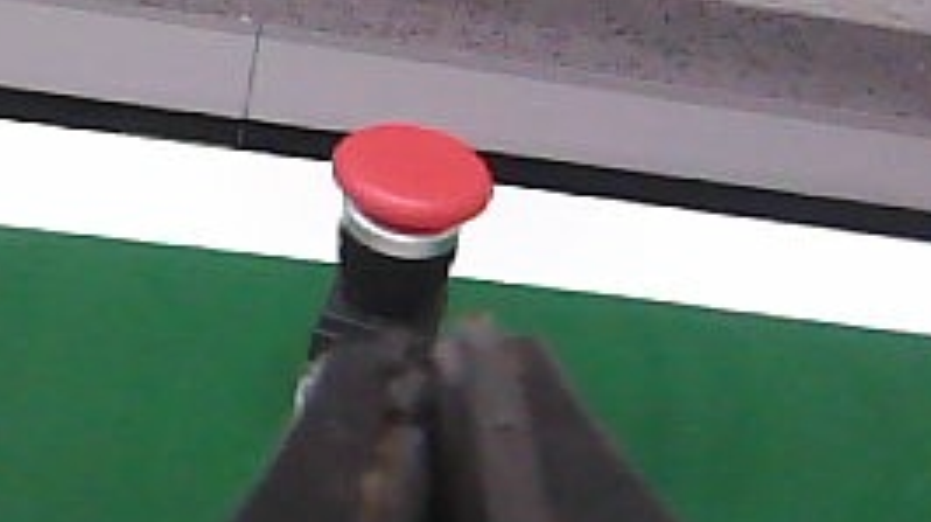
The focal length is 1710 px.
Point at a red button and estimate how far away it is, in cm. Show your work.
Position in the image: (414, 180)
Opposite edges: (337, 178), (491, 178)
Size in the image = 491 - 337 = 154 px
Actual size ≈ 3.5 cm
Depth = focal length · actual size / size in the image = 1710 · 3.5 / 154 = 38.9 cm
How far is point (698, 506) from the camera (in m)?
0.425
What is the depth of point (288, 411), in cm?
42.9
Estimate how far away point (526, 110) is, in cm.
66.3
